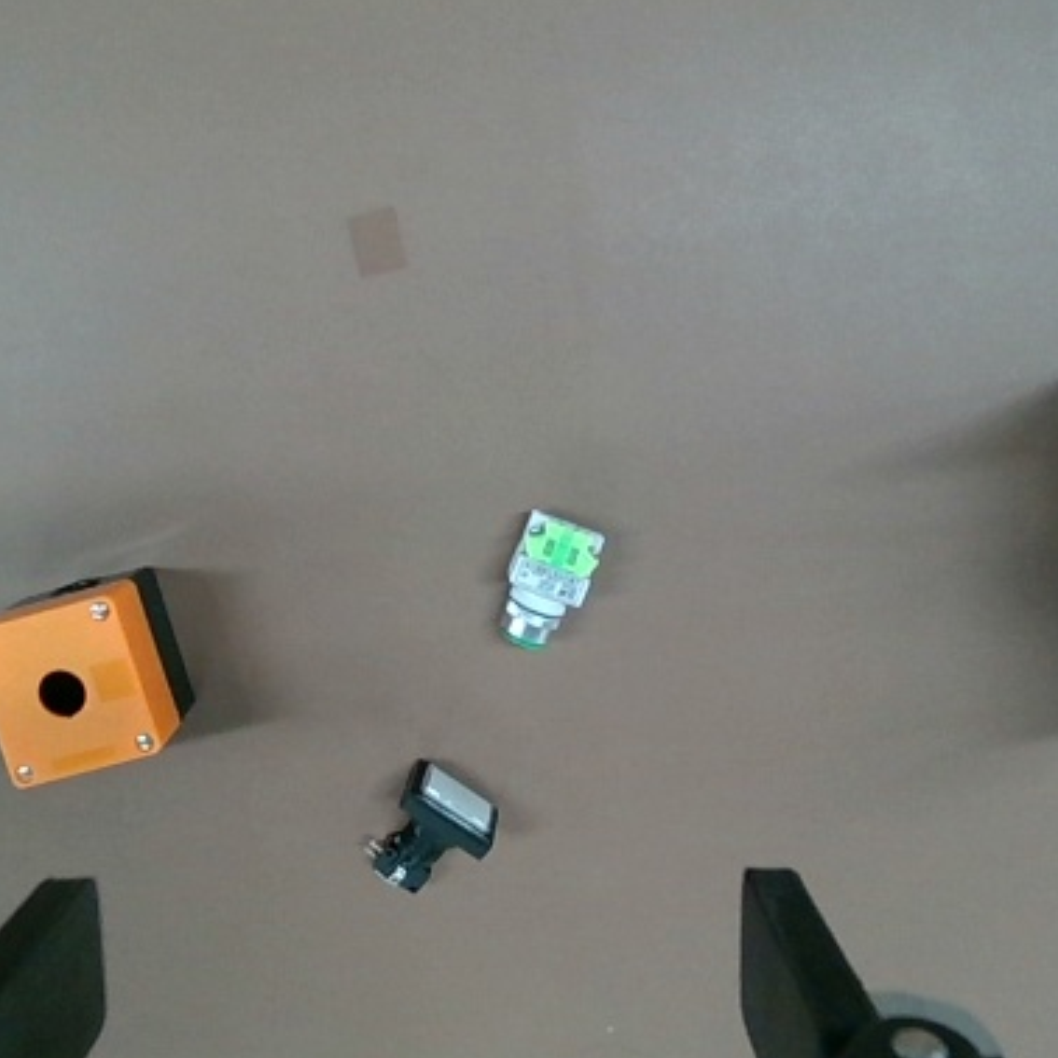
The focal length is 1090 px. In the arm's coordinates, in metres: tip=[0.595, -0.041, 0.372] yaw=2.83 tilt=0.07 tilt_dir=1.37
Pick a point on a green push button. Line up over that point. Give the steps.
Green push button: at (552, 575)
Going straight down, the gripper lands at: (469, 492)
Error right in the image ≈ 0.040 m
Error up in the image ≈ -0.036 m
Image right, in the arm's axes = (cos(yaw), sin(yaw)) = (cos(2.83), sin(2.83)) = (-0.952, 0.307)
Image up, in the arm's axes = (-sin(yaw), cos(yaw)) = (-0.307, -0.952)
Move = error right * image right + error up * image up = 0.040 * (-0.952, 0.307) + (-0.036) * (-0.307, -0.952) = (-0.027, 0.047) m
New position = tip + move = (0.595, -0.041) + (-0.027, 0.047) = (0.568, 0.006) m
Length of the move = sqrt((-0.027)^2 + 0.047^2) = 0.054 m
Lined up already (within 0.02 m)? 0.054 >= 0.02, so no
